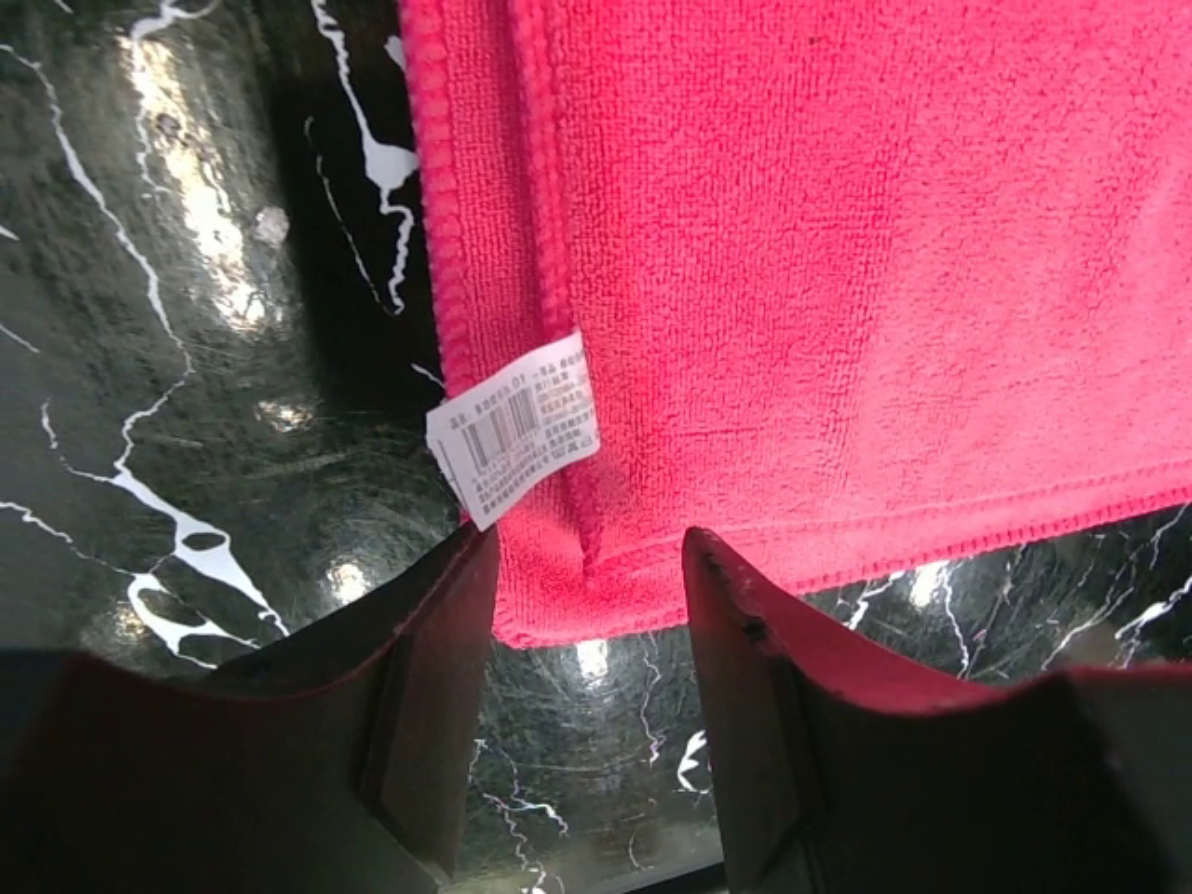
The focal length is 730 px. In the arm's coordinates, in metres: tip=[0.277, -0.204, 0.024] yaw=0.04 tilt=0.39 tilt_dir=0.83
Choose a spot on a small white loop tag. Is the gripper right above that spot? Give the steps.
Small white loop tag: pixel (518, 427)
Where the gripper would land: (583, 533)
Offset right in the image ≈ -0.014 m
Offset up in the image ≈ 0.034 m
Image right, in the arm's axes = (cos(yaw), sin(yaw)) = (cos(0.04), sin(0.04)) = (0.999, 0.040)
Image up, in the arm's axes = (-sin(yaw), cos(yaw)) = (-0.040, 0.999)
Move = offset right × image right + offset up × image up = -0.014 × (0.999, 0.040) + 0.034 × (-0.040, 0.999) = (-0.015, 0.033) m
Target = tip + move = (0.277, -0.204) + (-0.015, 0.033) = (0.262, -0.171) m
Length of the move = √((-0.015)² + 0.033²) = 0.036 m
Lined up (within 0.02 m)? 0.036 ≥ 0.02, so no
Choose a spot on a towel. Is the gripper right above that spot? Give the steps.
Towel: pixel (863, 246)
Where the gripper would land: (583, 533)
Offset right in the image ≈ 0.055 m
Offset up in the image ≈ 0.057 m
Image right, in the arm's axes = (cos(yaw), sin(yaw)) = (cos(0.04), sin(0.04)) = (0.999, 0.040)
Image up, in the arm's axes = (-sin(yaw), cos(yaw)) = (-0.040, 0.999)
Move = offset right × image right + offset up × image up = 0.055 × (0.999, 0.040) + 0.057 × (-0.040, 0.999) = (0.053, 0.059) m
Target = tip + move = (0.277, -0.204) + (0.053, 0.059) = (0.330, -0.145) m
Length of the move = √(0.053² + 0.059²) = 0.079 m
Lined up (within 0.02 m)? 0.079 ≥ 0.02, so no
